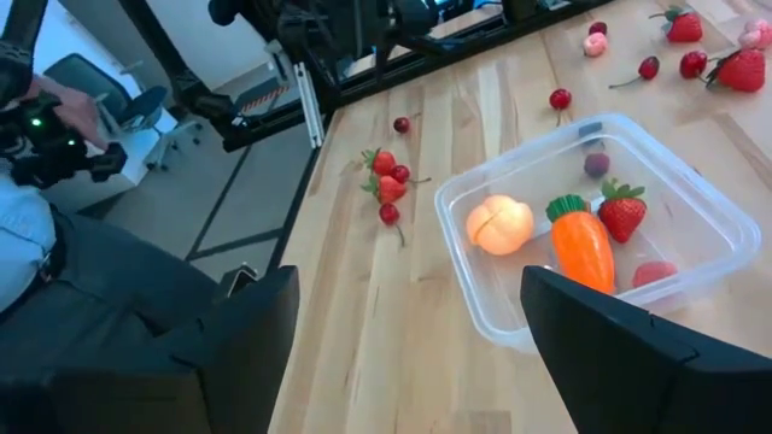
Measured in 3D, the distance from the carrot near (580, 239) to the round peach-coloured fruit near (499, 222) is 6.3 cm.
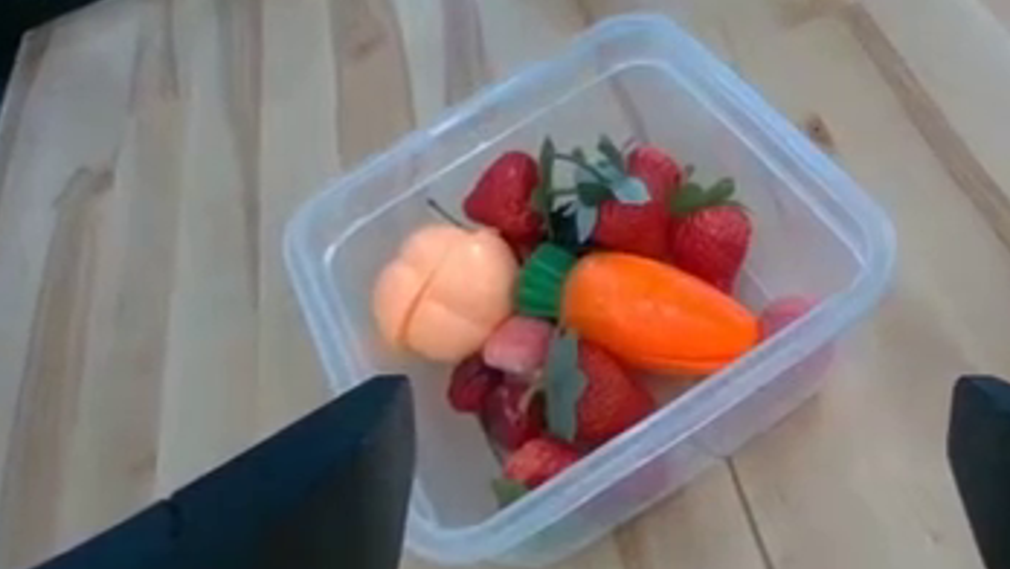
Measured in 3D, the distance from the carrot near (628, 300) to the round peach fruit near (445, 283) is 6.9 cm.
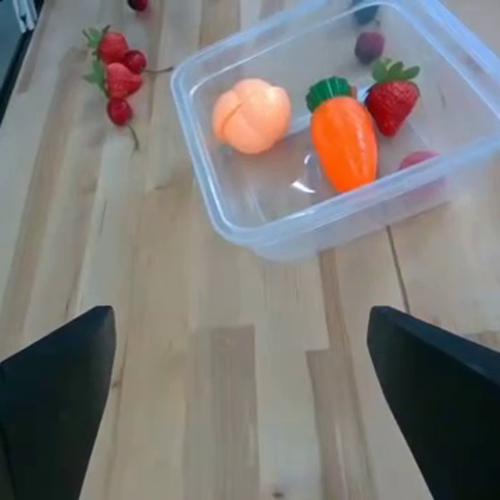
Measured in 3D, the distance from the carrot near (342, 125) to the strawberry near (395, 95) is 4.4 cm.
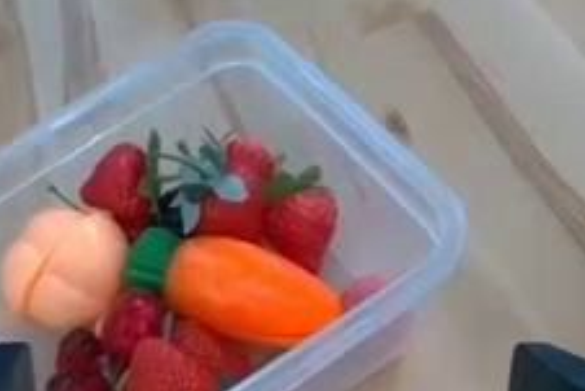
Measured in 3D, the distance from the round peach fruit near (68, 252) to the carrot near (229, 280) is 6.9 cm.
